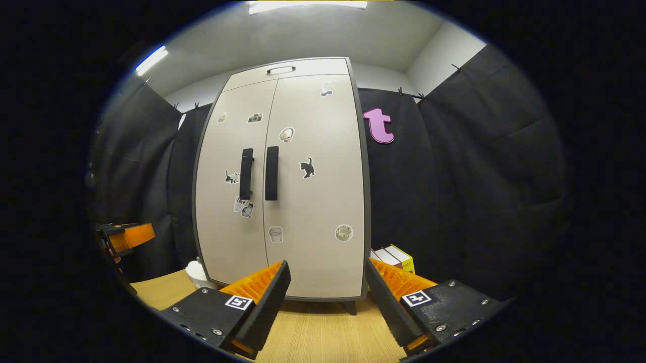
pale shoe cabinet pixel = x=302, y=201
measured depth of the spot at x=358, y=234 = 15.1 in
the spot at x=198, y=121 range from camera = 35.0 in
